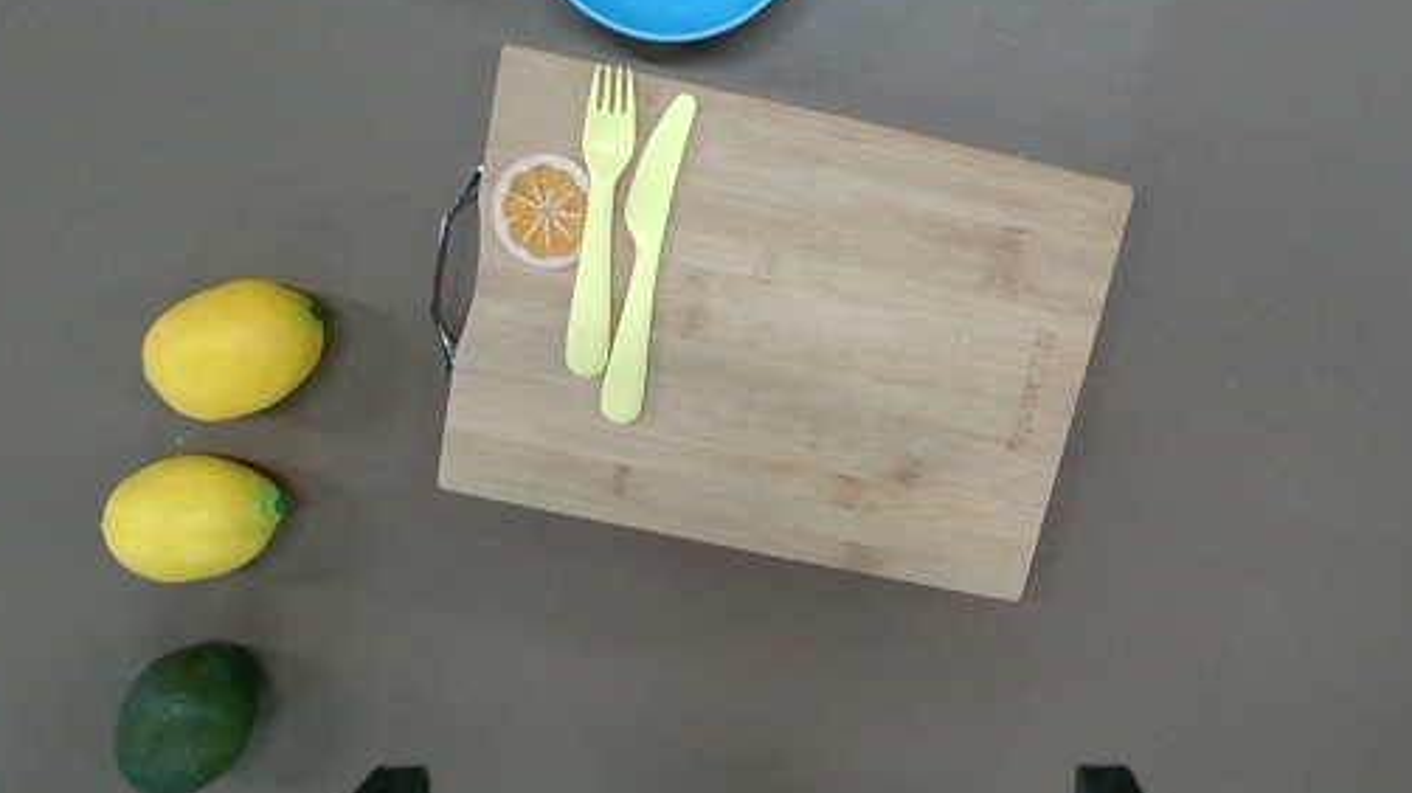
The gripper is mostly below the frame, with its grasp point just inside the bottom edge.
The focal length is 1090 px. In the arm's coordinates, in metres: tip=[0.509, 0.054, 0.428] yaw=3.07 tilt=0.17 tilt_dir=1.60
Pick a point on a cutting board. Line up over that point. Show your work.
Cutting board: pixel (881, 296)
Going straight down, the gripper lands at: (789, 290)
Error right in the picture ≈ 0.048 m
Error up in the picture ≈ -0.005 m
Picture right, in the arm's axes = (cos(yaw), sin(yaw)) = (cos(3.07), sin(3.07)) = (-0.997, 0.072)
Picture up, in the arm's axes = (-sin(yaw), cos(yaw)) = (-0.072, -0.997)
Move = error right × picture right + error up × picture up = 0.048 × (-0.997, 0.072) + (-0.005) × (-0.072, -0.997) = (-0.047, 0.008) m
Goal = tip + move = (0.509, 0.054) + (-0.047, 0.008) = (0.462, 0.062) m
Distance to move = √((-0.047)² + 0.008²) = 0.048 m
Already lined up (within 0.02 m)? 0.048 ≥ 0.02, so no
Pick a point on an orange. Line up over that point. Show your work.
Orange: pixel (544, 189)
Going straight down, the gripper lands at: (789, 290)
Error right in the picture ≈ -0.122 m
Error up in the picture ≈ 0.054 m
Picture right, in the arm's axes = (cos(yaw), sin(yaw)) = (cos(3.07), sin(3.07)) = (-0.997, 0.072)
Picture up, in the arm's axes = (-sin(yaw), cos(yaw)) = (-0.072, -0.997)
Move = error right × picture right + error up × picture up = -0.122 × (-0.997, 0.072) + 0.054 × (-0.072, -0.997) = (0.118, -0.063) m
Goal = tip + move = (0.509, 0.054) + (0.118, -0.063) = (0.627, -0.009) m
Distance to move = √(0.118² + (-0.063)²) = 0.134 m
Already lined up (within 0.02 m)? 0.134 ≥ 0.02, so no
